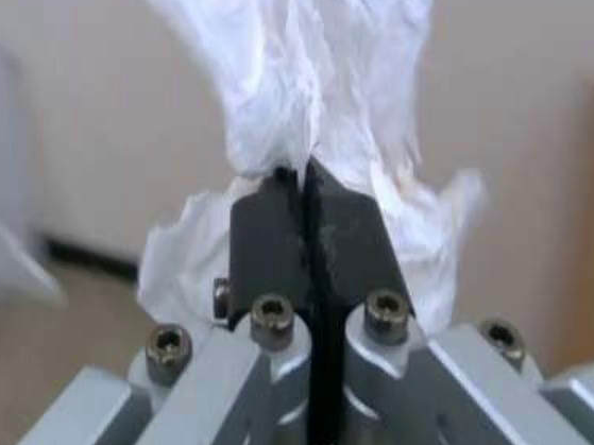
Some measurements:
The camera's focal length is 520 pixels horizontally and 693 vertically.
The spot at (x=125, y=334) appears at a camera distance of 41 in.
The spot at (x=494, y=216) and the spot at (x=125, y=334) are 28 in apart.
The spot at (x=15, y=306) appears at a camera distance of 43 in.
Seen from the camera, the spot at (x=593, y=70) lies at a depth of 31 in.
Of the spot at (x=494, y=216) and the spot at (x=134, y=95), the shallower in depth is the spot at (x=494, y=216).
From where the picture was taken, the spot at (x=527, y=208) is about 35 in away.
